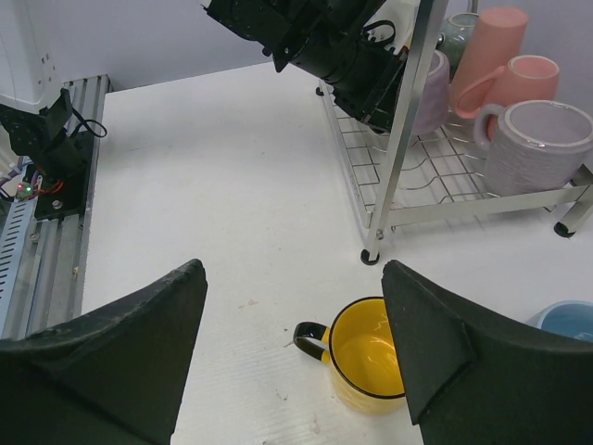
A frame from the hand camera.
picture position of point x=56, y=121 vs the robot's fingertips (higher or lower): higher
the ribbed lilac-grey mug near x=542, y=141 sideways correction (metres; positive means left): -0.260
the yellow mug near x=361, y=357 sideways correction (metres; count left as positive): -0.069
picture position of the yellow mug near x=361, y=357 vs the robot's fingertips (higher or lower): lower
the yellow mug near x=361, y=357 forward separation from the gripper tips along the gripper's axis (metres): 0.052
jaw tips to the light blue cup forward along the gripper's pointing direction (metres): 0.062
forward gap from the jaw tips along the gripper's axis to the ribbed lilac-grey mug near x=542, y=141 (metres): 0.228
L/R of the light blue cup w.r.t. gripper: right
